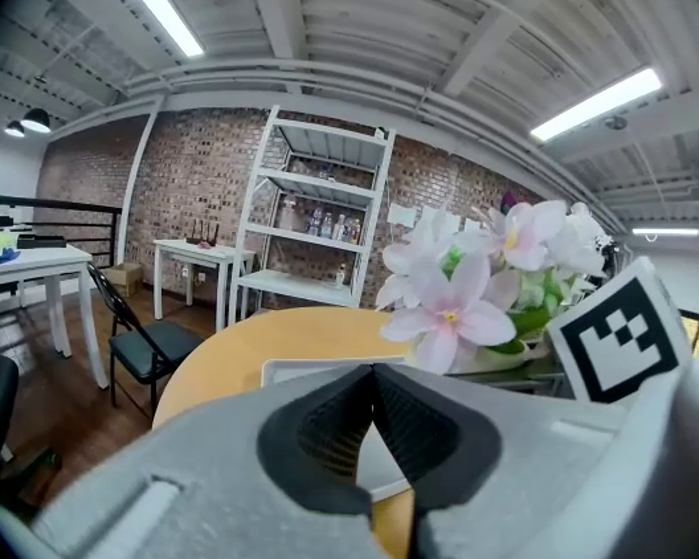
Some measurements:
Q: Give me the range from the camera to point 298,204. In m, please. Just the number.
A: 2.006
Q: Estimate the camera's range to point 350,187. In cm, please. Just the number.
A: 138.3
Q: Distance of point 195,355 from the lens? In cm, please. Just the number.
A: 33.8
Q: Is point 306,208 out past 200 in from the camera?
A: no
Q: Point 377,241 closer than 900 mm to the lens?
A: no
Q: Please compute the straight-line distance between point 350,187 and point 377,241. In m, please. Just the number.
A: 0.821
